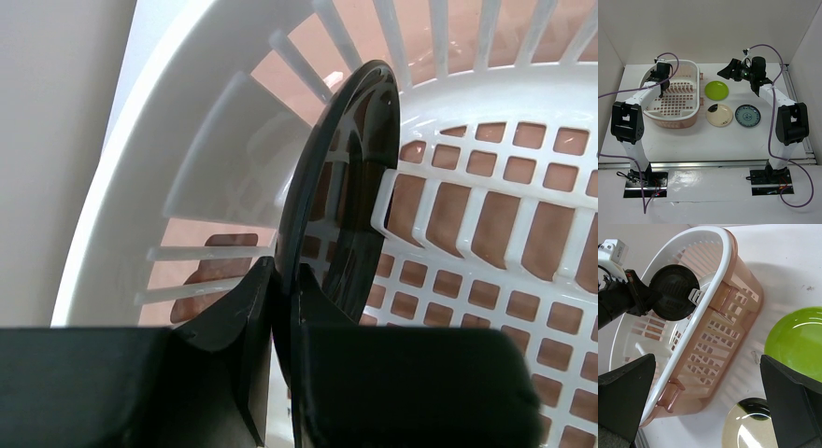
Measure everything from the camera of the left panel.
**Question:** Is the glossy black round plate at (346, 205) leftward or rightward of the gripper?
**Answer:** right

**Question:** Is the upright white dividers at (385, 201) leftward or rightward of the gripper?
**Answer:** right

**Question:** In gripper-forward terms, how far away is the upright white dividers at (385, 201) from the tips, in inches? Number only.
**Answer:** 2.4

